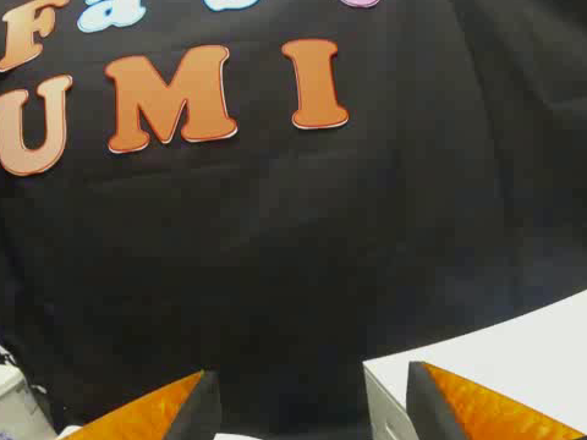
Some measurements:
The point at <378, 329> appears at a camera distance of 1.182 metres.
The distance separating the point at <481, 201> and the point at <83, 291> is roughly 1.305 metres.
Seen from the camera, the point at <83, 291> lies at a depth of 1.144 metres.
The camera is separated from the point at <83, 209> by 1.115 metres.
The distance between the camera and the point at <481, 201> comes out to 1.164 metres.
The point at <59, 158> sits 1.100 metres from the camera.
